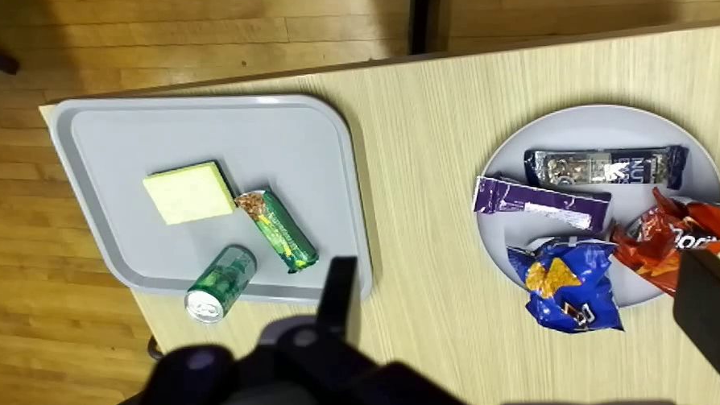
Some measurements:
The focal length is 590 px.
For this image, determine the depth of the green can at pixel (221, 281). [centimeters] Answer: 75.3 centimeters
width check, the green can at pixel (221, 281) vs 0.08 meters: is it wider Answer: No
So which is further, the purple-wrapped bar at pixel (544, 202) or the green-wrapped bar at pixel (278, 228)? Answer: The green-wrapped bar
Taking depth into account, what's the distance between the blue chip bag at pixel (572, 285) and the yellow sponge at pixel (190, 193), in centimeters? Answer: 48.8 centimeters
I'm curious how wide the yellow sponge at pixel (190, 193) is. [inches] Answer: 3.0 inches
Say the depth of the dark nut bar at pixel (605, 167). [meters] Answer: 0.618 meters
